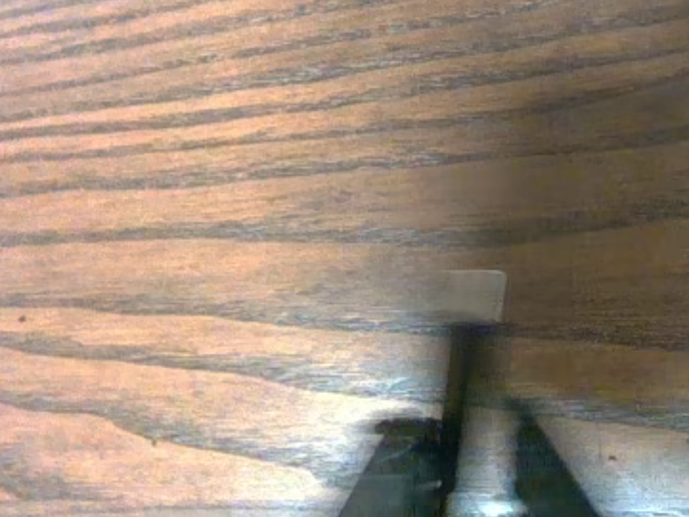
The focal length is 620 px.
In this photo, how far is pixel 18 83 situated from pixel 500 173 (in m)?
0.12

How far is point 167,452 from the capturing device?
0.492ft

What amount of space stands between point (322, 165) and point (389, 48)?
28 mm

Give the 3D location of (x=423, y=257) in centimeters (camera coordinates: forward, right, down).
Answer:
(12.6, 1.6, 0.0)

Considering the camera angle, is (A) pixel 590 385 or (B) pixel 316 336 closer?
(A) pixel 590 385

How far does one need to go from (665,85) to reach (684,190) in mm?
20

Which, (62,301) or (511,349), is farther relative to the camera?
(62,301)

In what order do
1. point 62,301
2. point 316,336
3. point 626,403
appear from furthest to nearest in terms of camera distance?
point 62,301 > point 316,336 > point 626,403

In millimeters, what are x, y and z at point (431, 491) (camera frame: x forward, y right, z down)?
(124, 18, 46)

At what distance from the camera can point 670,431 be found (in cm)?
10.8

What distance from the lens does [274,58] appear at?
0.453 feet

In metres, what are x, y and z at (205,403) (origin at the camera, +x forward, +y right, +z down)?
(0.146, -0.030, 0.032)

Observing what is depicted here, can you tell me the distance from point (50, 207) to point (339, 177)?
0.07 meters

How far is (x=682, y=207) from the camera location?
4.18 inches

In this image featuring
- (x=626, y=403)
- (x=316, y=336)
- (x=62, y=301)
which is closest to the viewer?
(x=626, y=403)

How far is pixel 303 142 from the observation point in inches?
5.35

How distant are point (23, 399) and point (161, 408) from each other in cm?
3.9

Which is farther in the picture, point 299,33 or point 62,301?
point 62,301

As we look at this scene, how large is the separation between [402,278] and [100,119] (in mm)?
84

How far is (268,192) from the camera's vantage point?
139mm

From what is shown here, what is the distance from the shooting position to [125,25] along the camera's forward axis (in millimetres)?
153

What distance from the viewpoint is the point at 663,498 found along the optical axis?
109mm

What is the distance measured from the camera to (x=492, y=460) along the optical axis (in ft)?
0.40
